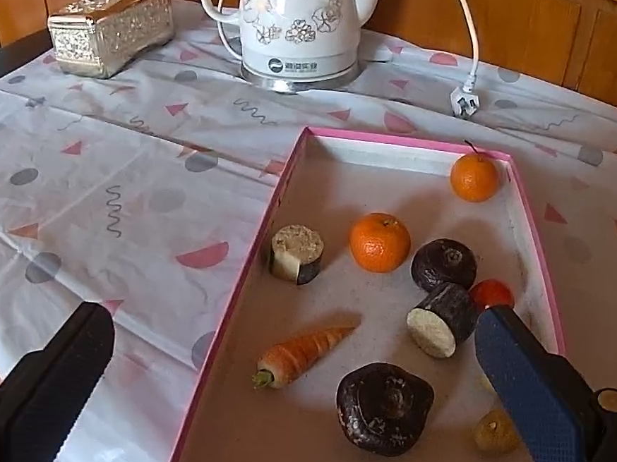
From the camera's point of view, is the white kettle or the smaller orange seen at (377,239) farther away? the white kettle
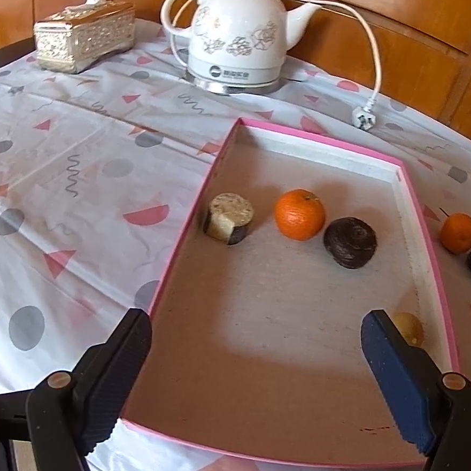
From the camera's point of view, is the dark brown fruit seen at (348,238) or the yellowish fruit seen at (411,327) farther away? the dark brown fruit
